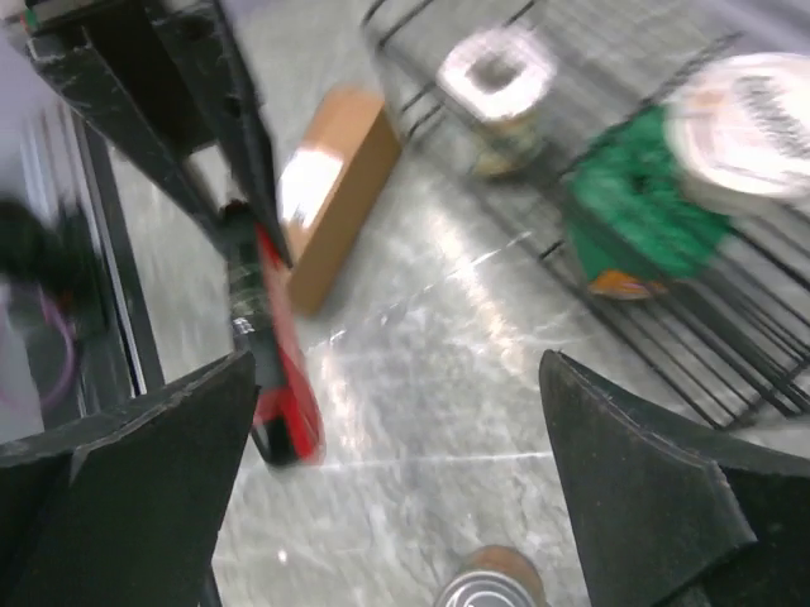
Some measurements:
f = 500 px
If the gripper moved right, as seen from its wrist camera, would that carry it toward the Chobani cup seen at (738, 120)?

Yes.

With pixel x growing to the right, is the Chobani cup's x-coordinate smaller or larger than the gripper's in the camera image?

Larger.

